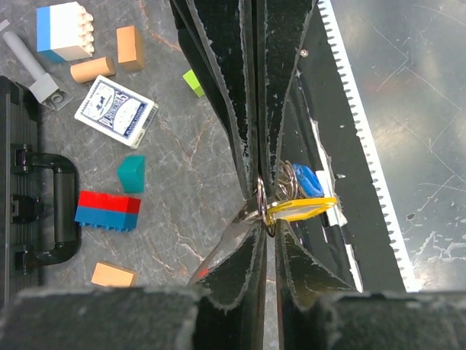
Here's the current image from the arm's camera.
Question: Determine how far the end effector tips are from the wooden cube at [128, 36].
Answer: 40.2cm

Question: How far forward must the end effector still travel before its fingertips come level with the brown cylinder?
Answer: 31.6cm

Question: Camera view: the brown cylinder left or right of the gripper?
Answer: left

